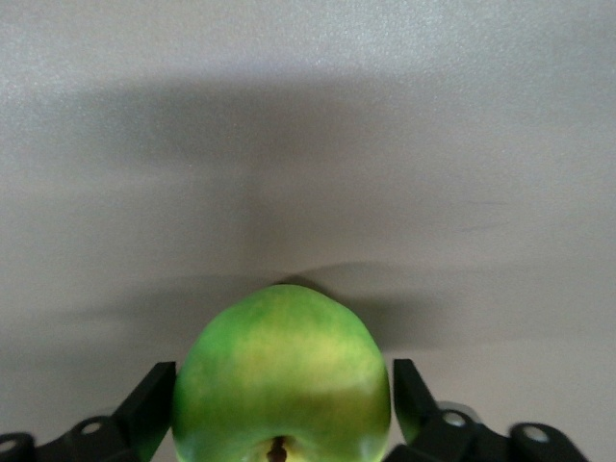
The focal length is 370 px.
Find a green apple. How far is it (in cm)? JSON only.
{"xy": [283, 380], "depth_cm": 11.4}
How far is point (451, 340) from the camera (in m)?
0.173
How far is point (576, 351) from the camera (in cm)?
17.3
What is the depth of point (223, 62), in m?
0.132
